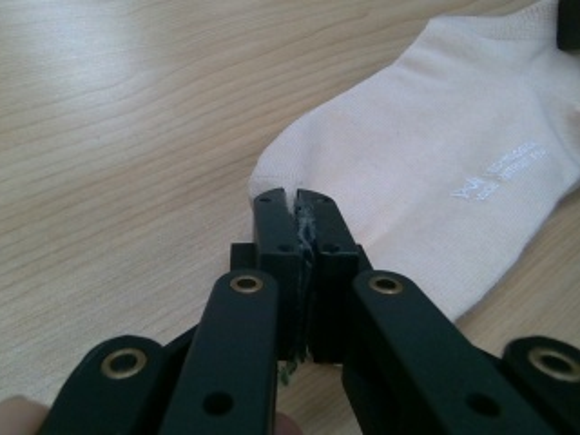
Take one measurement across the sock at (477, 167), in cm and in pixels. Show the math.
Real size ≈ 9.4 cm
Opposite edges: (377, 75), (540, 225)
Size in pixels = sqrt((540 - 377)^2 + (225 - 75)^2) = 222 px
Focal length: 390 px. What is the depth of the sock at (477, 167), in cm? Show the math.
Distance = focal length * real size / size in pixels = 390 * 9.4 / 222 = 16.5 cm
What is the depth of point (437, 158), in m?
0.167
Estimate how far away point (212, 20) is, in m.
0.218
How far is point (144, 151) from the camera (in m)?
0.160
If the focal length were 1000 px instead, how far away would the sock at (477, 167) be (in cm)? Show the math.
Distance = focal length * real size / size in pixels = 1000 * 9.4 / 222 = 42.3 cm
